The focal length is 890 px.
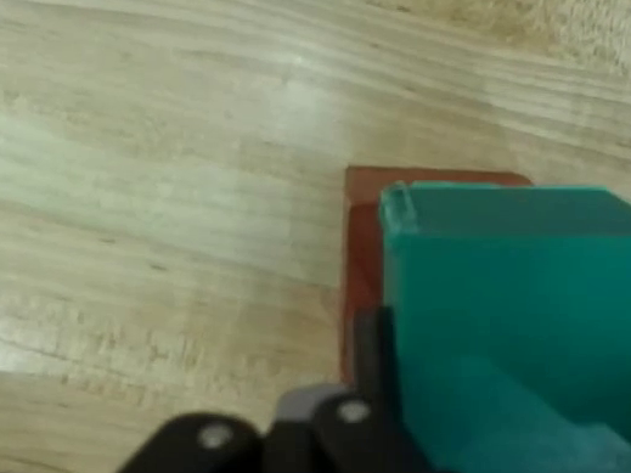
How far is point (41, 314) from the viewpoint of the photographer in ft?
0.859

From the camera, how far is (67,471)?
0.273 metres

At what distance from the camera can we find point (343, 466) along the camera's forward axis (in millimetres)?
110

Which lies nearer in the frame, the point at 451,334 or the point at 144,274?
the point at 451,334

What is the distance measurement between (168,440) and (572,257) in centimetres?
6.8

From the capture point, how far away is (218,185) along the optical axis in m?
0.250

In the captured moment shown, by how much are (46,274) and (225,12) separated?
3.54 inches

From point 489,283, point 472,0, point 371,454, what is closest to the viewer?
point 371,454

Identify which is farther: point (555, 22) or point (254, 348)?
point (254, 348)

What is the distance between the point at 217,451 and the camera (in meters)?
0.111

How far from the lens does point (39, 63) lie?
245mm

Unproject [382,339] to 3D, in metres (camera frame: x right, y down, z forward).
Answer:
(0.011, 0.017, 0.147)

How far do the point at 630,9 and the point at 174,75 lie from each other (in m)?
0.123

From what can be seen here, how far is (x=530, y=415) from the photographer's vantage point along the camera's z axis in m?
0.143

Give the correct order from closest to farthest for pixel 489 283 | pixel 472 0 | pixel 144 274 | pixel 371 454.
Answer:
1. pixel 371 454
2. pixel 489 283
3. pixel 472 0
4. pixel 144 274

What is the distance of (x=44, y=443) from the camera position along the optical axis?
27.1 centimetres

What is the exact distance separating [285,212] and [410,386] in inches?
4.50

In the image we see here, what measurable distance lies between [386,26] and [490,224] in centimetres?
10.5

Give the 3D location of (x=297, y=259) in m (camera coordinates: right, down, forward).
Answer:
(-0.005, 0.007, 0.254)

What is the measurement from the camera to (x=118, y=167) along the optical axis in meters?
0.251

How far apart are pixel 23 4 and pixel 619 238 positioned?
0.571 ft

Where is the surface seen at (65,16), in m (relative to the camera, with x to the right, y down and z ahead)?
(-0.066, -0.058, 0.242)

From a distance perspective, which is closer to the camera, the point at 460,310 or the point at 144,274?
the point at 460,310
